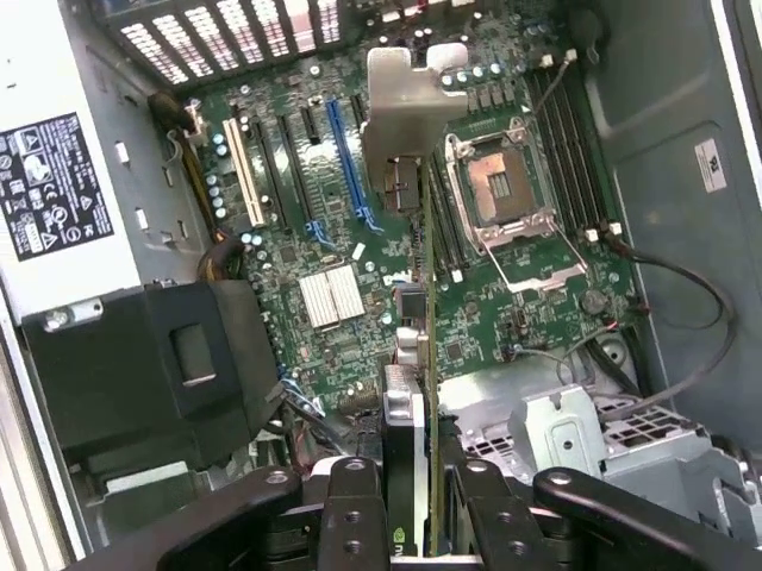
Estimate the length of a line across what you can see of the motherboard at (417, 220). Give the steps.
Real span ~ 29.5 cm
Endpoints: (368, 24), (457, 375)
Span in pixels = sqrt((457 - 368)**2 + (375 - 24)**2) = 362 px
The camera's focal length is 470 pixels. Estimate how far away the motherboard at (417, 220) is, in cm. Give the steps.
Distance = focal length * real span / span in pixels = 470 * 29.5 / 362 = 38.3 cm
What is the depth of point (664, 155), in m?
0.322
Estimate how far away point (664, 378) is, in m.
0.390
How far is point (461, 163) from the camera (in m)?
0.384
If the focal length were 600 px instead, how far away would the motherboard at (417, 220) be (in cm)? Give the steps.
Distance = focal length * real span / span in pixels = 600 * 29.5 / 362 = 48.9 cm
